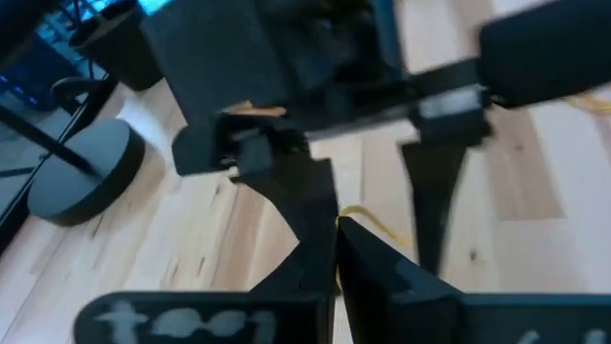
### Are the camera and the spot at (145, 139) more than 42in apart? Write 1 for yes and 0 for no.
0

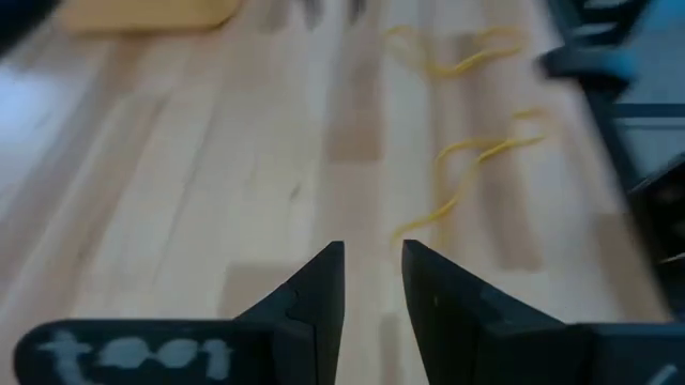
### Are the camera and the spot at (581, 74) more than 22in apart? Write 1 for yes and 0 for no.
0

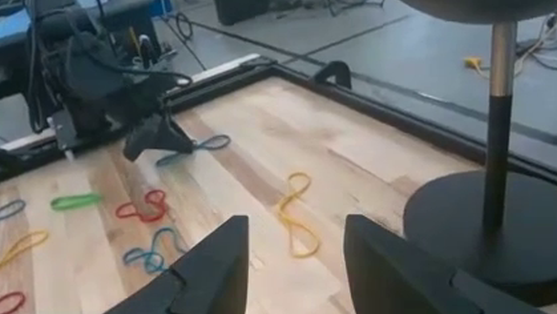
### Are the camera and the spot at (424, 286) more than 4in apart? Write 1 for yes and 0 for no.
0

